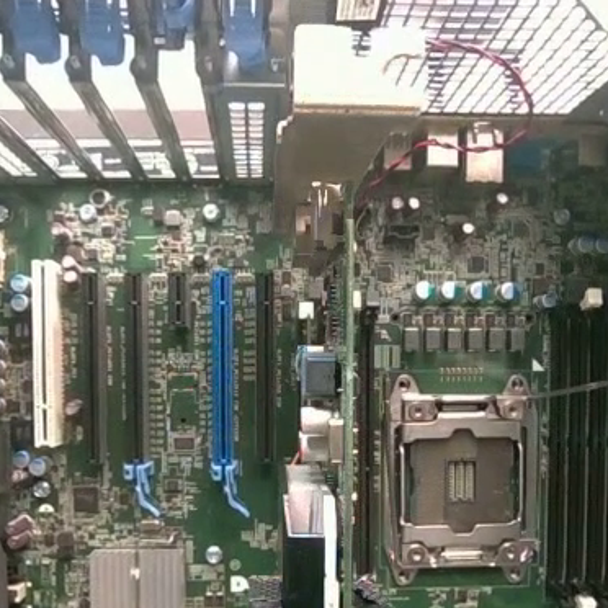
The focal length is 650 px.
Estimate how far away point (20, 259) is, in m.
0.305
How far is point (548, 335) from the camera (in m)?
0.315
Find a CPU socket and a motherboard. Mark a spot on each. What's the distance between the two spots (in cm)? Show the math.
CPU socket: at (460, 453), depth ≈ 31.4 cm
Motherboard: at (165, 352), depth ≈ 31.0 cm
Offset across the image ≈ 15.1 cm
Depth offset = 31.4 - 31.0 = 0.4 cm
Total distance = √(offset across the image² + depth offset²) = √(15.1² + 0.4²) = 15.1 cm
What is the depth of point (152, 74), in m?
0.200
